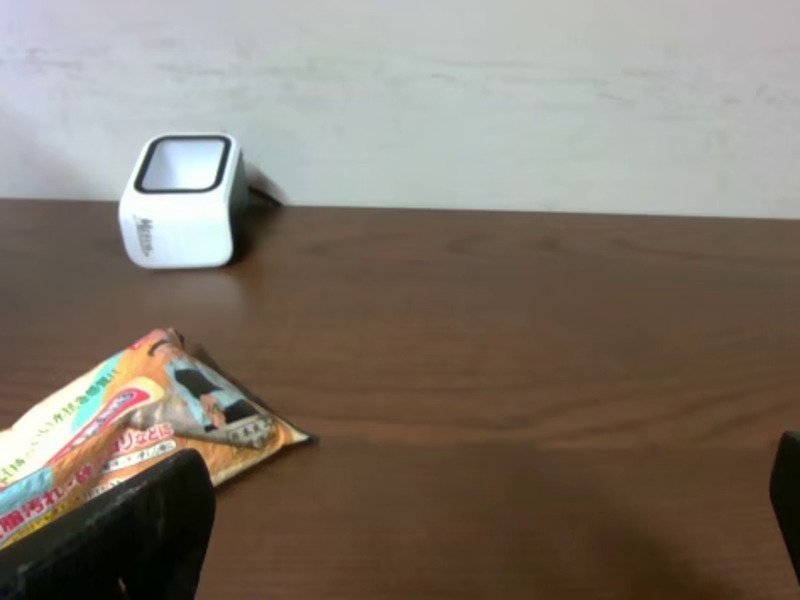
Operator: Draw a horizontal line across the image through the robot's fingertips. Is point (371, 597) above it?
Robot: No
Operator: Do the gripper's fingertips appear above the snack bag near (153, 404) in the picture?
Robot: No
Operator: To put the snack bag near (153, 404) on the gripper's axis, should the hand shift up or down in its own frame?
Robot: Down
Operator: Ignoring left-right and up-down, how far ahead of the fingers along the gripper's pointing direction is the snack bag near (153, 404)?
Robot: About 15.8 centimetres
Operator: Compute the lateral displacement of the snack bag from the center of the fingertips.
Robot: 17.0 centimetres to the left
